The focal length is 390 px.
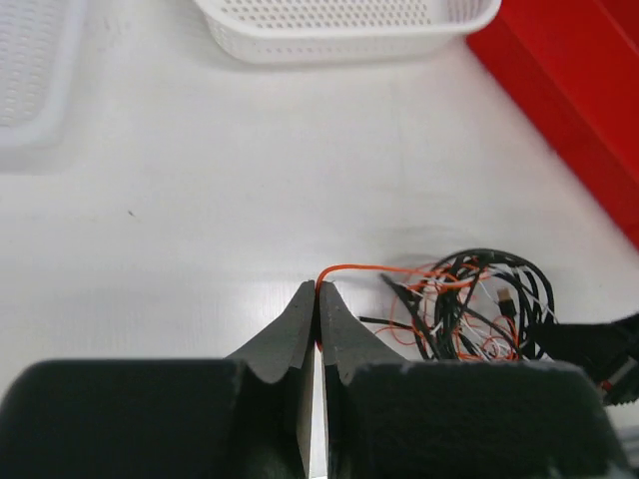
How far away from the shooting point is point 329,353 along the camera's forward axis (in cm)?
8.2

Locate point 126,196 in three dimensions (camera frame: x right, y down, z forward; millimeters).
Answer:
(-182, -55, 396)

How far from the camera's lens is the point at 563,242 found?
1.637 ft

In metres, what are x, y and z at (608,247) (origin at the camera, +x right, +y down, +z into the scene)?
(0.410, -0.004, 0.514)

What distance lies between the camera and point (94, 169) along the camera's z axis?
0.394 meters

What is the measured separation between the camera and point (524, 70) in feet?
1.551

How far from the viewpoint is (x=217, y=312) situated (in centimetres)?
39.7

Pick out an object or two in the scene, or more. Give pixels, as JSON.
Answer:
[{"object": "wire", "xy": [369, 266]}]

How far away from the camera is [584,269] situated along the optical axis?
0.497 m

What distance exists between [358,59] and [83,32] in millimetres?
304

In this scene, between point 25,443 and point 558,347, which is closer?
point 25,443

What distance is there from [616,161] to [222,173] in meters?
0.472

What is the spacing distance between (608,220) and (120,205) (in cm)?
61.9

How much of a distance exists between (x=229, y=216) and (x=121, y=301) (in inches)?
5.24

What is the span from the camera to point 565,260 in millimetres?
494

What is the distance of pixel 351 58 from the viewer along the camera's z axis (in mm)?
465

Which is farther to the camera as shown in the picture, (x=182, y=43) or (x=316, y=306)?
(x=182, y=43)

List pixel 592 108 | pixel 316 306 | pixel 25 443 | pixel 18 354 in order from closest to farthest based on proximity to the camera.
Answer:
pixel 25 443 → pixel 316 306 → pixel 18 354 → pixel 592 108
